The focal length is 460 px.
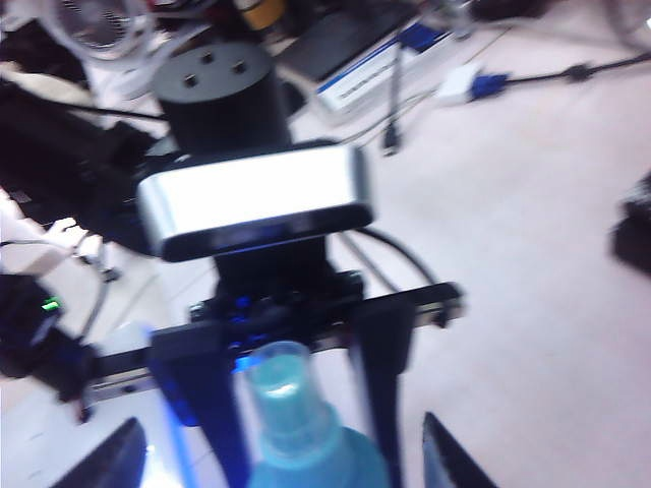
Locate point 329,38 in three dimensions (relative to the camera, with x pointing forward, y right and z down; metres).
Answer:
(0.846, -0.004, -0.373)

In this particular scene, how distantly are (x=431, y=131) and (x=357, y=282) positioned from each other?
37.2 cm

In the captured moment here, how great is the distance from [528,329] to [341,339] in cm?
18.3

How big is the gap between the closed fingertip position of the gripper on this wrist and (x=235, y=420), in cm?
9.5

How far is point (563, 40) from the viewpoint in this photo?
1.744 ft

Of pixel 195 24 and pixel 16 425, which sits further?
pixel 195 24

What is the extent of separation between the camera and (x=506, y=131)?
0.472 metres

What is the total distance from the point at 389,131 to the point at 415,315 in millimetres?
397

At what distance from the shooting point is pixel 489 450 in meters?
0.285

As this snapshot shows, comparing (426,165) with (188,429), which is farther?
(426,165)

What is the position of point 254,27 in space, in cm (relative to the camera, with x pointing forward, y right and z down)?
(98.3, -16.2, -45.4)

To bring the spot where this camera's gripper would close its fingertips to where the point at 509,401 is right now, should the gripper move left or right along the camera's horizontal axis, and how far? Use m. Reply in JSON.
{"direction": "right", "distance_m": 0.123}

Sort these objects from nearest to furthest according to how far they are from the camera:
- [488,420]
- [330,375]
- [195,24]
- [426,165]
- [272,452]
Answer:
[272,452] < [488,420] < [330,375] < [426,165] < [195,24]

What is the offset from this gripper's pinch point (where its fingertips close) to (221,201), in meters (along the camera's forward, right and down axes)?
(0.041, -0.024, -0.049)

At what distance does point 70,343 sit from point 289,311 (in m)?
0.415

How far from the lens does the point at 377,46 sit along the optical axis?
755mm

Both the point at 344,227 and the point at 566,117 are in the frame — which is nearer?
the point at 344,227

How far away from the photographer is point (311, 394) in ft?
0.426

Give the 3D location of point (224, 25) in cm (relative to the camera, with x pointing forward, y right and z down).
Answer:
(105.1, -24.2, -49.0)

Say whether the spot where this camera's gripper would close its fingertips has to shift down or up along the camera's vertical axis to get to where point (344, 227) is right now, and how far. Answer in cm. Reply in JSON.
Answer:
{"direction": "up", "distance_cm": 4.2}

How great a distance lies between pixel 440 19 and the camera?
0.659 metres

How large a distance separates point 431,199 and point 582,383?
22.0 centimetres

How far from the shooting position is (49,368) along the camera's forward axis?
47.5 cm

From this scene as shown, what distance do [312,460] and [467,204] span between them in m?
0.340

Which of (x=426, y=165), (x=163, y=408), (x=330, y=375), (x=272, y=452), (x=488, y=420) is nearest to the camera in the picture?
(x=272, y=452)

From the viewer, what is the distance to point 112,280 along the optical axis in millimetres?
653

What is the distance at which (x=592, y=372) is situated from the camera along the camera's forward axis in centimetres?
28.7
